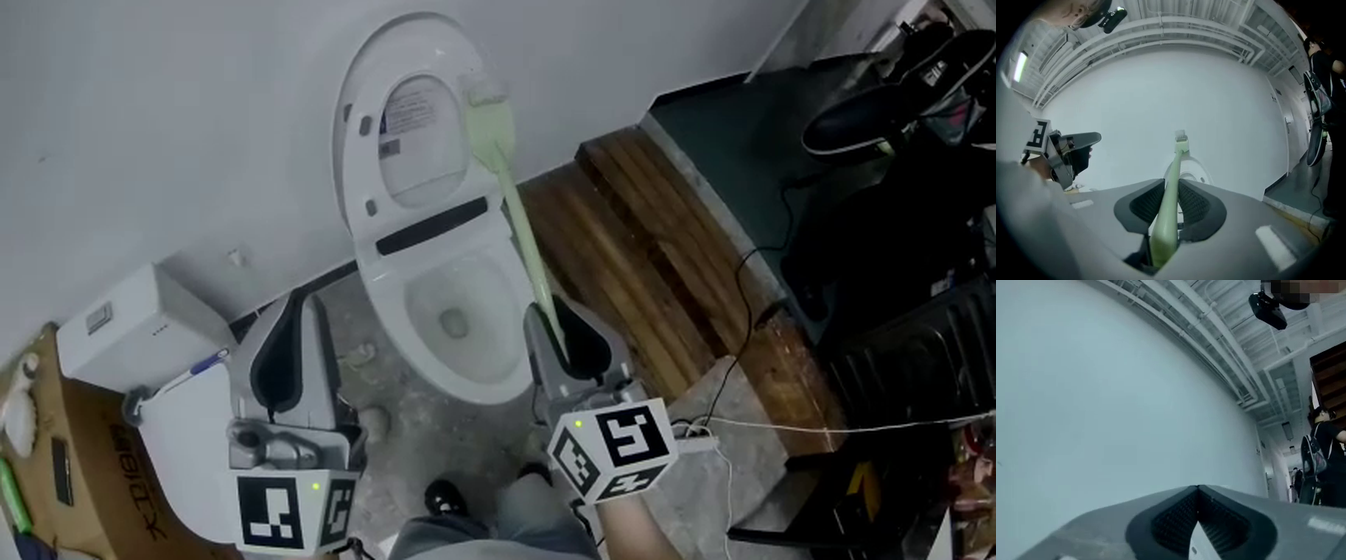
Question: Could you estimate how far pixel (1302, 373) is from the camera? A rough figure will do. Answer in a sentence.
Answer: The camera sees pixel (1302, 373) at a depth of 120 cm.

Question: Give me the depth of pixel (1169, 344). A rough figure will do. Answer in a sentence.
Answer: The image puts pixel (1169, 344) at a depth of 118 cm.

Question: What's the z-distance of pixel (1245, 334) from the camera? A rough figure will do. Answer in a sentence.
Answer: Relative to the camera, pixel (1245, 334) sits at a depth of 124 cm.

Question: What is the direct line distance between pixel (1245, 334) and pixel (1174, 362)? A rough figure will do. Answer in a sentence.
Answer: A straight line from pixel (1245, 334) to pixel (1174, 362) would be 108 cm long.

Question: Tell me whether pixel (1119, 398) is closer to the camera than pixel (1190, 408).
Answer: yes

Question: How far is pixel (1169, 344) to pixel (1190, 408)? A rough figure will do. Answer in a sentence.
Answer: In the real scene, pixel (1169, 344) and pixel (1190, 408) are separated by 73 cm, point to point.

Question: how far away is pixel (1231, 332) from pixel (1119, 398)
A rough figure will do. Answer in a sentence.
Answer: Pixel (1231, 332) lies at a distance from pixel (1119, 398) of about 157 cm.

